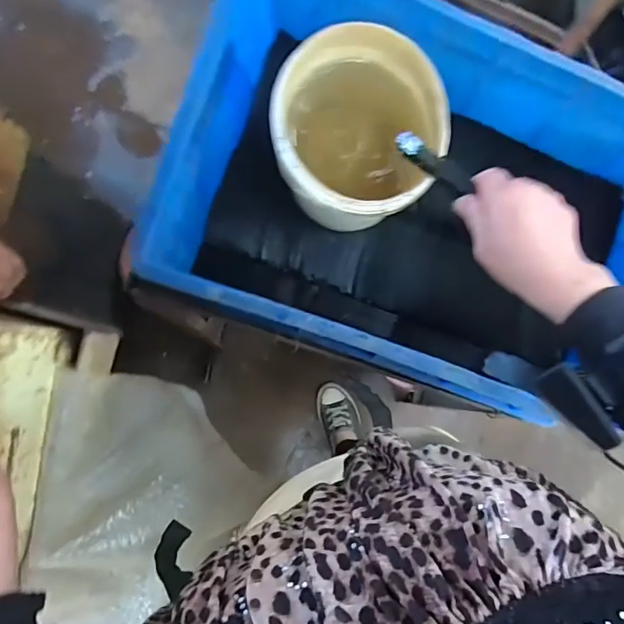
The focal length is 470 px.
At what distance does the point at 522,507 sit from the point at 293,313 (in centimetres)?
29.8

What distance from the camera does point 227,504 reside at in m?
0.605

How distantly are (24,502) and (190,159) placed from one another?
13.90 inches

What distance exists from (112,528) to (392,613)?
0.418 meters

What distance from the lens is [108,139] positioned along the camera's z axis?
1253mm

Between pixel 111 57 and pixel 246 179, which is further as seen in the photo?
pixel 111 57

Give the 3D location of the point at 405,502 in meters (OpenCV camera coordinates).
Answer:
(0.044, 0.089, 0.204)

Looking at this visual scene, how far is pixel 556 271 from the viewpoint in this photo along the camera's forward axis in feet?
1.082

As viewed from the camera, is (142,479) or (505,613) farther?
(142,479)

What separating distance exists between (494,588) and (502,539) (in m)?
0.020

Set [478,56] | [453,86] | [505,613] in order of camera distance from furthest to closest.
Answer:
[453,86] > [478,56] > [505,613]

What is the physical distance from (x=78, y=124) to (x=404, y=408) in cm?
103.2

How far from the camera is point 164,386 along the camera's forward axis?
65.4 centimetres

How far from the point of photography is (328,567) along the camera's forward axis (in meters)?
0.183

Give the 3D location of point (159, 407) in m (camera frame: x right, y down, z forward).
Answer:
(-0.187, 0.124, 0.596)

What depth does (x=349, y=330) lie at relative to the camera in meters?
0.449

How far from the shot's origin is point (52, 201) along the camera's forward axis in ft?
2.681

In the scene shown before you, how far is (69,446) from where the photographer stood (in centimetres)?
46.3

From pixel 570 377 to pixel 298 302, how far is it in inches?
13.59

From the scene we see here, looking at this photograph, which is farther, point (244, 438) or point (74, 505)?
point (244, 438)

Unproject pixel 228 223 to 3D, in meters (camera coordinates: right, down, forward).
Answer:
(-0.094, -0.098, 0.589)

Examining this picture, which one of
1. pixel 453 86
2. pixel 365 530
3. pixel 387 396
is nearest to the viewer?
pixel 365 530

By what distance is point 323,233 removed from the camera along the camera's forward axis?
0.588m
